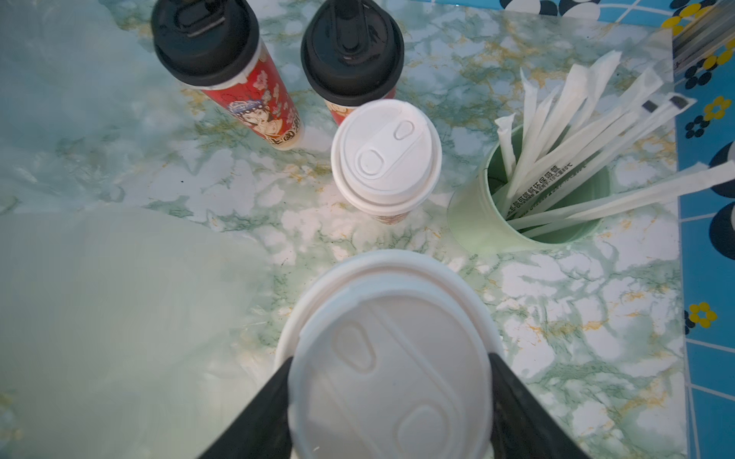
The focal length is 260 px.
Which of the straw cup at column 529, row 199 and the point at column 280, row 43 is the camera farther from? The point at column 280, row 43 is more distant.
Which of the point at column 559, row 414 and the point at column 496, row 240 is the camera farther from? The point at column 559, row 414 is more distant.
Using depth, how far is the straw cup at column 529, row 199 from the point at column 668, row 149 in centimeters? I get 30.4 cm.
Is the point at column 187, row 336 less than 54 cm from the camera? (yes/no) Yes.
